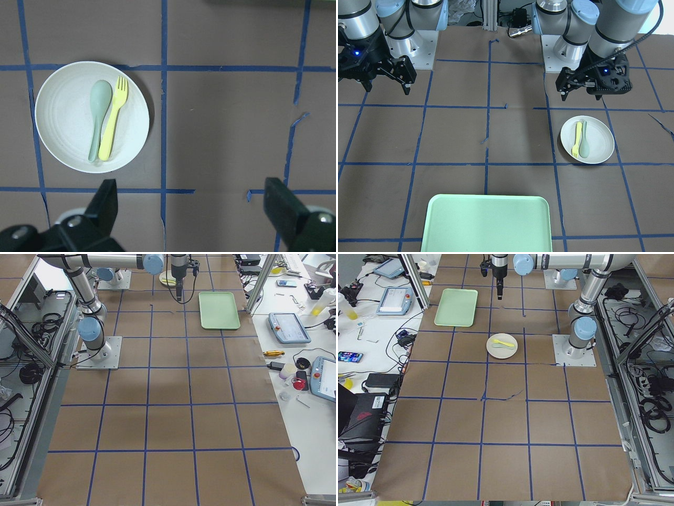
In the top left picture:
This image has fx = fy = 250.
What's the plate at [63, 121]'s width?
7.8 in
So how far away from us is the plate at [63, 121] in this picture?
17.6 in
